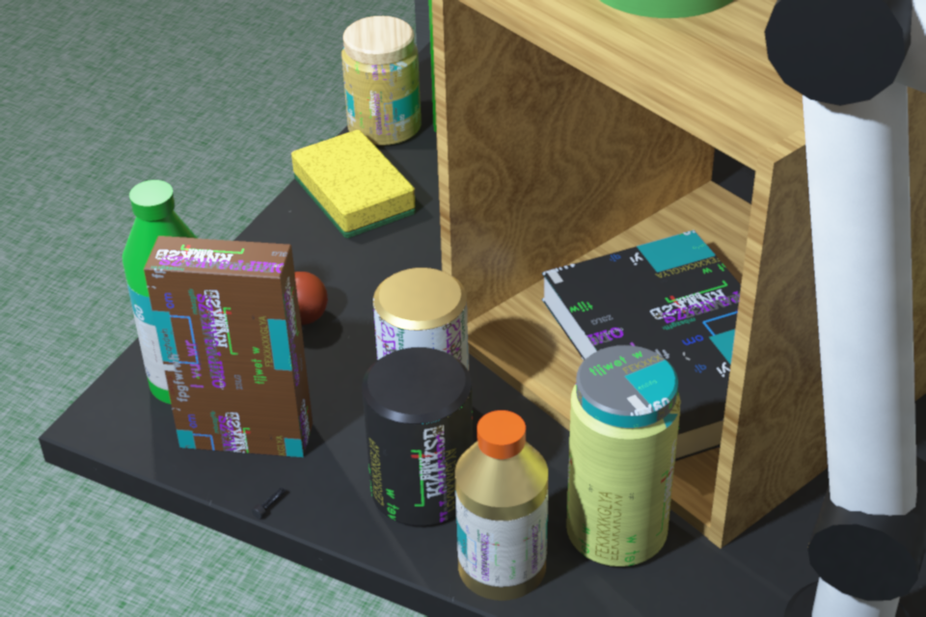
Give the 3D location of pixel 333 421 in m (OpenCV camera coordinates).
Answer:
(-0.098, 0.086, 1.160)

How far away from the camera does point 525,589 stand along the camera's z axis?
1028 millimetres

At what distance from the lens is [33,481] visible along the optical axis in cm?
223.0

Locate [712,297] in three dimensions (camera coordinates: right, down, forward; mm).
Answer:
(195, -9, 1198)

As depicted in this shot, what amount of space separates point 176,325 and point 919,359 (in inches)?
21.19

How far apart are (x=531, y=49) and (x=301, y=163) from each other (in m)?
0.33

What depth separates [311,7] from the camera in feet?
10.62

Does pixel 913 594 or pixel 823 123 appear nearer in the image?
pixel 823 123

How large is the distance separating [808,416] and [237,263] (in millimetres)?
401

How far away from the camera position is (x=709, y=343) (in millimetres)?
1158

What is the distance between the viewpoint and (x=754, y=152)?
0.85m

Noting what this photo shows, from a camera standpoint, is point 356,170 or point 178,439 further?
point 356,170

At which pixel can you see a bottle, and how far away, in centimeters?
(502, 510), 97.0 centimeters

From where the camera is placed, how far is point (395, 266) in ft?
4.26

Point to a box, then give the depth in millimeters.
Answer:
(231,344), 1065 millimeters

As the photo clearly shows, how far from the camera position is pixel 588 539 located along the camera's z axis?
3.397 feet

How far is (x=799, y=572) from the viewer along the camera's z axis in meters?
1.04

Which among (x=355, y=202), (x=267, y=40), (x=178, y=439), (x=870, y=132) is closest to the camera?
(x=870, y=132)

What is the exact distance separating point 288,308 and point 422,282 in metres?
0.10
